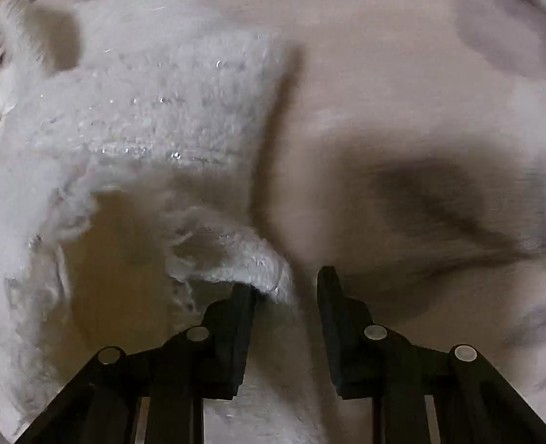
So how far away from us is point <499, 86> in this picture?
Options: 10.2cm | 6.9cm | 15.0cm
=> 10.2cm
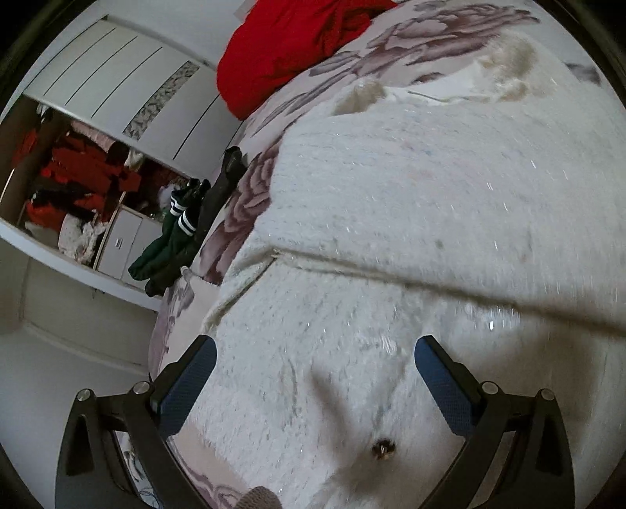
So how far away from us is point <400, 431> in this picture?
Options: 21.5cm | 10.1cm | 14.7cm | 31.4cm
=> 10.1cm
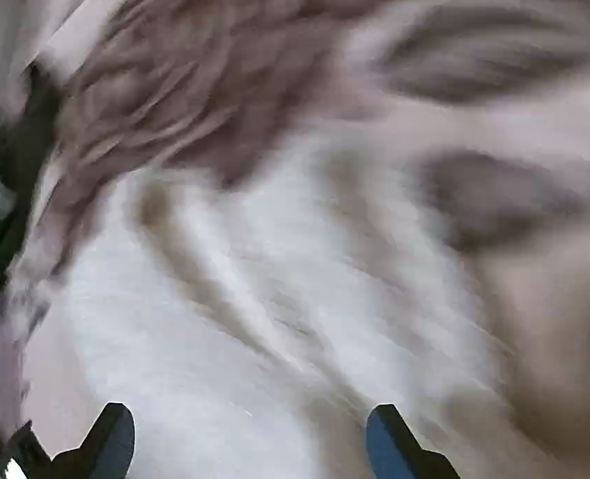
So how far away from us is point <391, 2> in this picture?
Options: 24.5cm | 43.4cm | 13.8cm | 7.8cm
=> 24.5cm
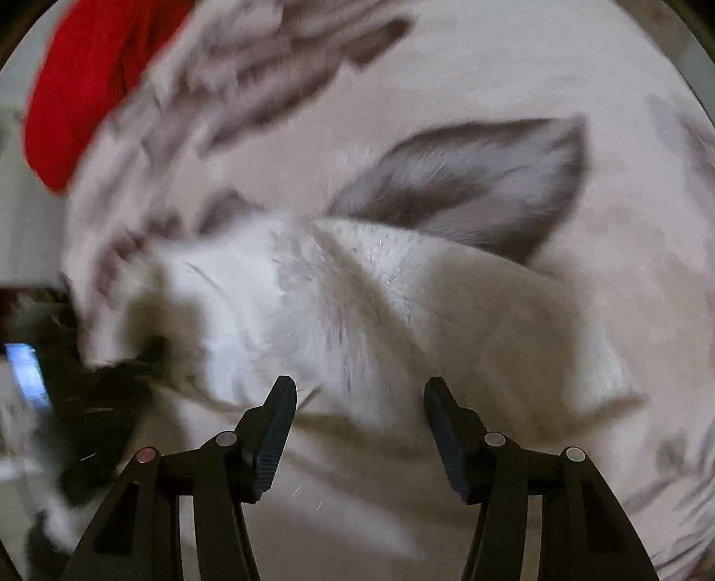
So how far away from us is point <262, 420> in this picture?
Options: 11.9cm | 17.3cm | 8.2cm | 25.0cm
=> 8.2cm
